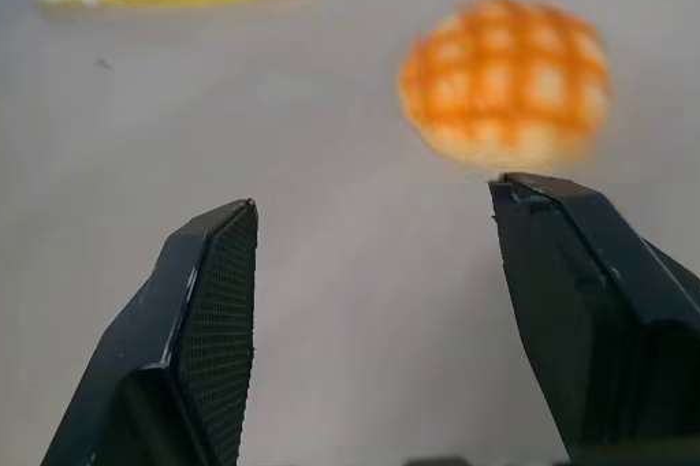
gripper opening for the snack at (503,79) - 9.5 cm
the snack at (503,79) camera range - 23.3 cm
